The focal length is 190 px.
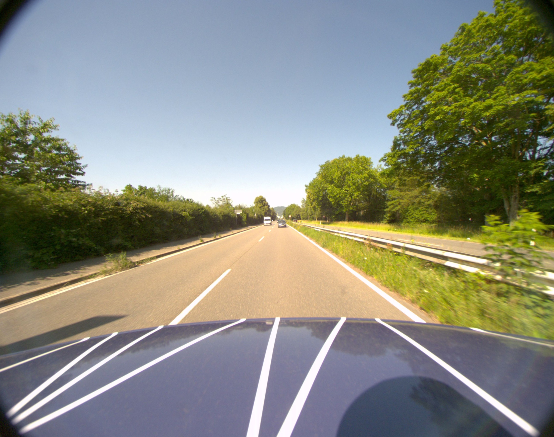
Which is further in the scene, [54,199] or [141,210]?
[141,210]

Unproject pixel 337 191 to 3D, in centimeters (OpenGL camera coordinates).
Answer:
(1428, 705, -4647)

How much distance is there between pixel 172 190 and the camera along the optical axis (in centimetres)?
1901

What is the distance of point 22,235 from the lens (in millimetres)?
6343

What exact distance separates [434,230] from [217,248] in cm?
2198

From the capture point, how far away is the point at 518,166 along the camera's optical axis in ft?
39.7

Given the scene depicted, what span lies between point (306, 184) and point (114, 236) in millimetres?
66794

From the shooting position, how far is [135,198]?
1151 centimetres

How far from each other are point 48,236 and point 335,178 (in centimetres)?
4546

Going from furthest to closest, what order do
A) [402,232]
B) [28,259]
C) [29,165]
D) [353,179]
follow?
[353,179] → [402,232] → [29,165] → [28,259]

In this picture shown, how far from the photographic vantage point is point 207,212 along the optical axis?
2158cm

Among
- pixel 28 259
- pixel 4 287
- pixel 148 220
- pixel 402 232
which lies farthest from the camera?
pixel 402 232

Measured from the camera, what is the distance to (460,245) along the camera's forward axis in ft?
38.5

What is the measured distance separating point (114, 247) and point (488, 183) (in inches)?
962

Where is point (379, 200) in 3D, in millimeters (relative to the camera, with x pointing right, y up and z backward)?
(25489, 5184, -48754)

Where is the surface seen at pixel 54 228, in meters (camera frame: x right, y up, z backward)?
(-8.41, -0.30, -7.32)

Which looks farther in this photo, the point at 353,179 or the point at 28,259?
the point at 353,179

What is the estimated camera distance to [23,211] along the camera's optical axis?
6161 mm

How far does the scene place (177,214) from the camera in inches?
617

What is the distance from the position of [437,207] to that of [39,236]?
47.5m

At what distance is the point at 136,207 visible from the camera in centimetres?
1086

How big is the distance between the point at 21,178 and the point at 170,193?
33.3 feet

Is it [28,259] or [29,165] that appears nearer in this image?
[28,259]
